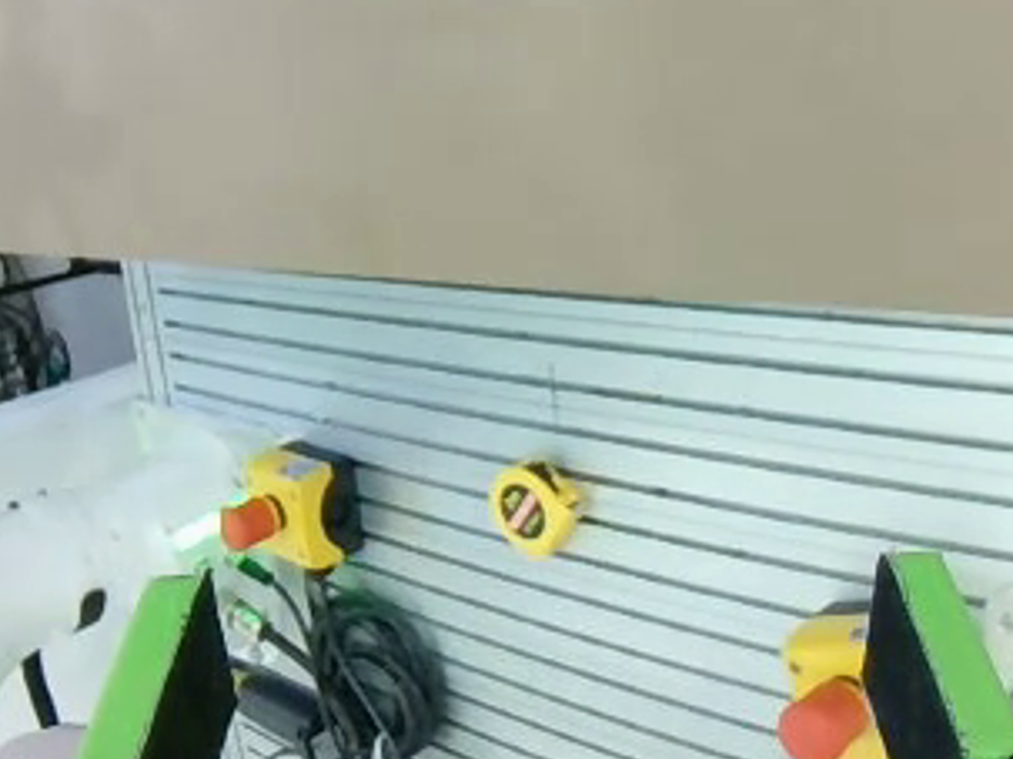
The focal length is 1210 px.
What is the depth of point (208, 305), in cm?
101.8
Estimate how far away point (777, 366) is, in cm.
65.5
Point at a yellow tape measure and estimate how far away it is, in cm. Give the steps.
Position in the image: (533, 496)
Edge pixels: (498, 477), (567, 535)
Apparent size = sqrt((567 - 498)**2 + (535 - 477)**2) = 90 px
Actual size ~ 6.1 cm
Depth = focal length * actual size / apparent size = 1210 * 6.1 / 90 = 82.0 cm
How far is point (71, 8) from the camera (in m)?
0.800
